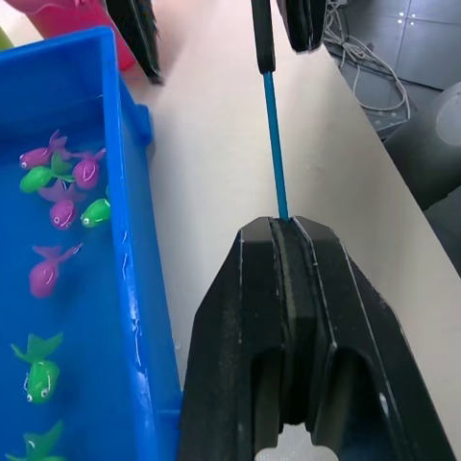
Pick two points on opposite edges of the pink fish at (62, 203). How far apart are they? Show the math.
Actual size ≈ 2.2 cm
Edges: (51, 209), (82, 195)
Size in the image = √((82 - 51)² + (209 - 195)²) = 34 px
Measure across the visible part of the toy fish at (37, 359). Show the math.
Actual size ≈ 3.8 cm
Edges: (36, 336), (40, 403)
Size in the image = √((40 - 36)² + (403 - 336)²) = 67 px
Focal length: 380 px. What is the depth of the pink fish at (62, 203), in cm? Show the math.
Depth = focal length × actual size / size in the image = 380 × 2.2 / 34 = 24.6 cm
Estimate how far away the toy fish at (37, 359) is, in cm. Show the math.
Depth = focal length × actual size / size in the image = 380 × 3.8 / 67 = 21.6 cm
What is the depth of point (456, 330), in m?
0.23
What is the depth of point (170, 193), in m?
0.28
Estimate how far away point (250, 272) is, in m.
0.07
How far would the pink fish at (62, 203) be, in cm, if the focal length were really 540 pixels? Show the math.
Depth = focal length × actual size / size in the image = 540 × 2.2 / 34 = 34.9 cm
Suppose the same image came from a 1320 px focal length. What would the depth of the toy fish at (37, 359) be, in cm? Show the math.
Depth = focal length × actual size / size in the image = 1320 × 3.8 / 67 = 74.9 cm
